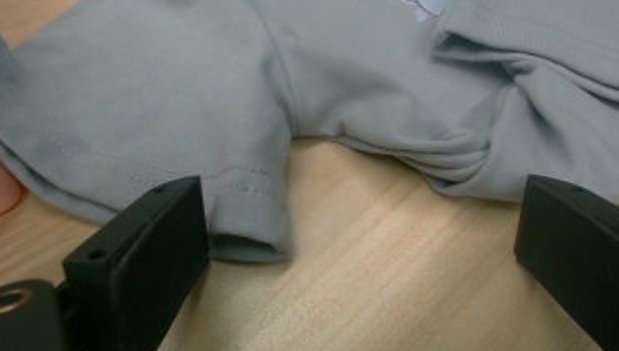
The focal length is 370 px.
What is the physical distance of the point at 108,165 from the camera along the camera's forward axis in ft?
0.38

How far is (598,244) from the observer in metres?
0.06

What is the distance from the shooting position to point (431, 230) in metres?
0.10

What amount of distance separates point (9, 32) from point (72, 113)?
0.07 m

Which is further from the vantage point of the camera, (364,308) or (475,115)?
(475,115)

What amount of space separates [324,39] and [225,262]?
0.10 m

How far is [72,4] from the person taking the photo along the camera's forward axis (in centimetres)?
17.6

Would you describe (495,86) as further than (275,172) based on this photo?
Yes

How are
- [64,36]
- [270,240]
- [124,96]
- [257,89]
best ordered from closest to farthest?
[270,240] < [257,89] < [124,96] < [64,36]

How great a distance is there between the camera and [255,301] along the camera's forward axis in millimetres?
93

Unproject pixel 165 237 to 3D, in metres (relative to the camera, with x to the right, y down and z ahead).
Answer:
(-0.027, 0.012, 0.070)

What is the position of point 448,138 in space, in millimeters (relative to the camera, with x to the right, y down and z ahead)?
(39, -10, 99)

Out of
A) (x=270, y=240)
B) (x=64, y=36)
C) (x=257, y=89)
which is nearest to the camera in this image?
(x=270, y=240)

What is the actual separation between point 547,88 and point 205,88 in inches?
4.47

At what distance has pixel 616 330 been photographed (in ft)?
0.19

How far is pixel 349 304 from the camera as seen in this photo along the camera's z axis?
0.302 feet

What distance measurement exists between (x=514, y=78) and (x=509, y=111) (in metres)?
0.02

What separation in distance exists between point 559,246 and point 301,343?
0.06 metres

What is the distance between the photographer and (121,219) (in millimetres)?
68

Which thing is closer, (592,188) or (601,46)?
(592,188)

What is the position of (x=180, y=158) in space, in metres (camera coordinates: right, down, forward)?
(-0.040, -0.005, 0.116)

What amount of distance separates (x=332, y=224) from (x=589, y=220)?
6.1 cm

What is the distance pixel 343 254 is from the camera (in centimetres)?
9.9
